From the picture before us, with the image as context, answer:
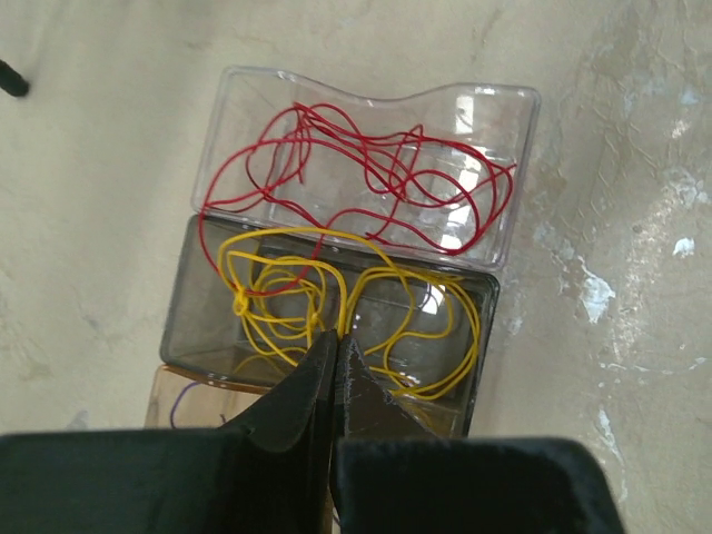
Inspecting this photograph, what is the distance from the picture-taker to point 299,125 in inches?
10.95

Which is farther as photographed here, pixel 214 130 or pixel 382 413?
pixel 214 130

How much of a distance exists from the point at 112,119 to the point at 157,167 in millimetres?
63

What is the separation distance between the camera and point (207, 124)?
1.015 ft

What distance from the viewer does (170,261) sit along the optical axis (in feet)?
1.017

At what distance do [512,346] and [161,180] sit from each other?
26.6cm

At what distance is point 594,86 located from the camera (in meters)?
0.234

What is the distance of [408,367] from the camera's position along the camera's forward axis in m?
0.251

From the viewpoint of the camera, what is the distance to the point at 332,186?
27.4cm

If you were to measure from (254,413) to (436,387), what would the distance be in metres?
0.180

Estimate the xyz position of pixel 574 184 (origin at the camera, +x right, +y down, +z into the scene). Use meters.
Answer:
(0.115, -0.047, 0.233)

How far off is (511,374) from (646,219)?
4.21 inches

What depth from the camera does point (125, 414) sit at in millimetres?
313

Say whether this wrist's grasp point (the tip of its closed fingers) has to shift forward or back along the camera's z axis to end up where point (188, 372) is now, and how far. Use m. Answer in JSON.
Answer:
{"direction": "forward", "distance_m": 0.073}

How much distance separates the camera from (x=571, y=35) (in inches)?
9.42

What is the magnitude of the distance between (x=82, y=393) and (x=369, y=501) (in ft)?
1.222

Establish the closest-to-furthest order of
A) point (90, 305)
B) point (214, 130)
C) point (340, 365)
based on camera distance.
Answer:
1. point (340, 365)
2. point (214, 130)
3. point (90, 305)

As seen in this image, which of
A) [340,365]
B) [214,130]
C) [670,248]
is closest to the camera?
[340,365]

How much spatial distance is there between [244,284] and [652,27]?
264 mm

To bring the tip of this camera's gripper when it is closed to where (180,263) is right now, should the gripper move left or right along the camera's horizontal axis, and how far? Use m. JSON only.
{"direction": "left", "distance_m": 0.088}

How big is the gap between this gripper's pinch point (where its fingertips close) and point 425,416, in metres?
0.114

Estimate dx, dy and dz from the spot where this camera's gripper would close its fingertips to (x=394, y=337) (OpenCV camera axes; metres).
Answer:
(0.026, 0.015, 0.105)

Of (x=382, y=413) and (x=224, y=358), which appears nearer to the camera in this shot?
(x=382, y=413)

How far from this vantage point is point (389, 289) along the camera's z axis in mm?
258

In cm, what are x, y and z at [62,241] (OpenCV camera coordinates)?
(-24.0, -2.3, 34.3)

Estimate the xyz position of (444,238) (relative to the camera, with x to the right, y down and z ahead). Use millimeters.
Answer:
(47, -18, 250)

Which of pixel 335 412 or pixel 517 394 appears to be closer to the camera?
pixel 335 412
